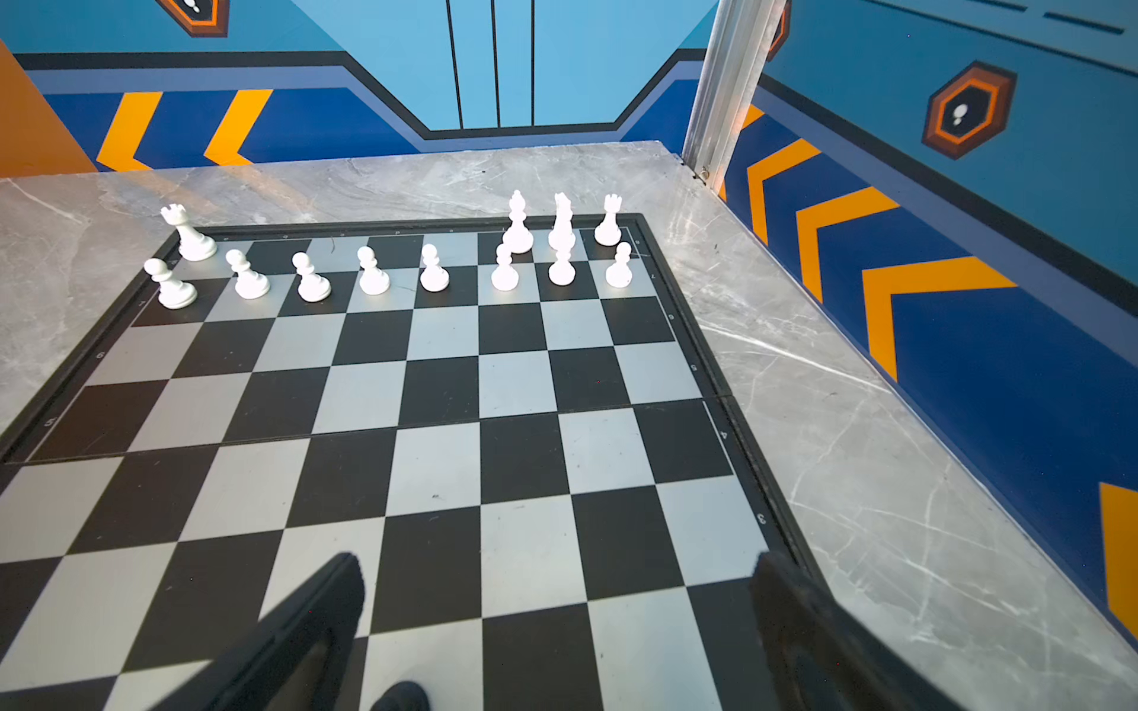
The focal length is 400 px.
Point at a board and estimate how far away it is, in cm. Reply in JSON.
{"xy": [511, 442], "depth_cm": 18.1}
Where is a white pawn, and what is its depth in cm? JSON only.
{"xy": [175, 292], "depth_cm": 21.7}
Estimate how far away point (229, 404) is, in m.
0.180
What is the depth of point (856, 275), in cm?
31.7
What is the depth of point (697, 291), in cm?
28.1
